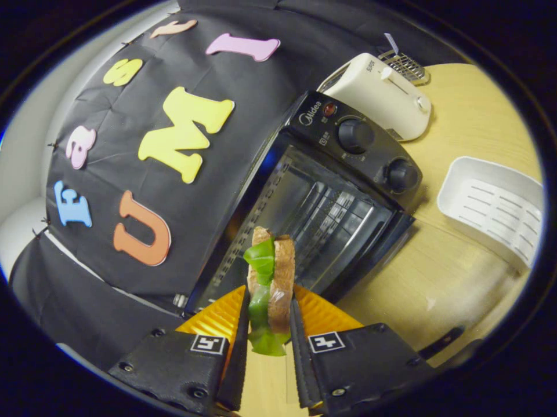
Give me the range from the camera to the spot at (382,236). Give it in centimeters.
~20.1 cm.
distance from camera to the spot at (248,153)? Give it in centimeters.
~60.1 cm.
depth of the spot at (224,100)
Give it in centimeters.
~52.9 cm.
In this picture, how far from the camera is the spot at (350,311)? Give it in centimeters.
~20.2 cm.
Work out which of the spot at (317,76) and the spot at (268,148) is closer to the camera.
The spot at (268,148).
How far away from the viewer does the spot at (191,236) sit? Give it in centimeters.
~66.2 cm.
